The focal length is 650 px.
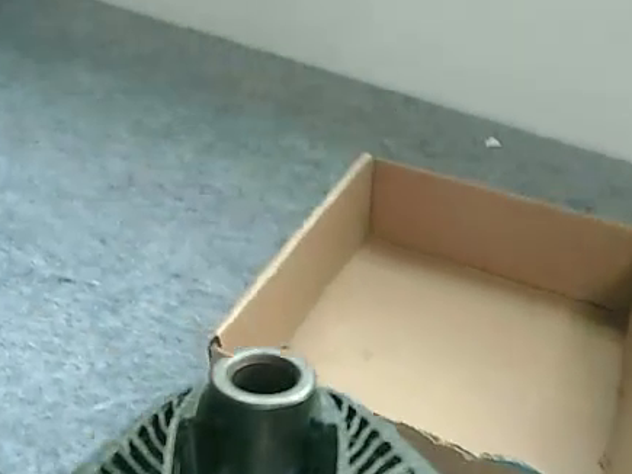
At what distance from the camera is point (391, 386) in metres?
0.285

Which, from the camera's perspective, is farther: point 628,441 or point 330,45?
point 330,45

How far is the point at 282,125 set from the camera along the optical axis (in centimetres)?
47.3

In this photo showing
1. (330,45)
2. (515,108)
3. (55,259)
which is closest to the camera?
(55,259)

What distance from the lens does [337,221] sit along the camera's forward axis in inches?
12.66

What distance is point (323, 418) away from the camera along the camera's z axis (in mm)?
111

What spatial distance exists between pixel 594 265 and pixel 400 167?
105mm

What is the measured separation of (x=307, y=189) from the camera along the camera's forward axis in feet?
1.346

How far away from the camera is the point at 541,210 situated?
317 millimetres

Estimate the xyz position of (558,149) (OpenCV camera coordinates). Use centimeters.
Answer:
(16.4, -5.9, 45.3)

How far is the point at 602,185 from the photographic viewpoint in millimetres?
420

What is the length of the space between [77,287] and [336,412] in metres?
0.253

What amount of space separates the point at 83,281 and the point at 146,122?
0.171 m

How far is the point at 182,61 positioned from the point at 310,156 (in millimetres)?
180

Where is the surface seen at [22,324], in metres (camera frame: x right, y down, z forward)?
(-0.141, 0.042, 0.310)

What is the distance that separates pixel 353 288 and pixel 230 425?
0.755 feet

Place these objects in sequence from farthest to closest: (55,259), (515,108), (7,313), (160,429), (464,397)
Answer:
(515,108)
(55,259)
(7,313)
(464,397)
(160,429)

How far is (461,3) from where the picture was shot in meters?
0.455

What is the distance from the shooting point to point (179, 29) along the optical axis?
2.001 ft

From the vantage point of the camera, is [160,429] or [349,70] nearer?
[160,429]

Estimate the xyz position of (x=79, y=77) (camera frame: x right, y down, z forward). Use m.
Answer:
(-0.189, -0.126, 0.527)

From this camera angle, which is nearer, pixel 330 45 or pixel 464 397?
pixel 464 397

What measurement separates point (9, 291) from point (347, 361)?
6.92 inches
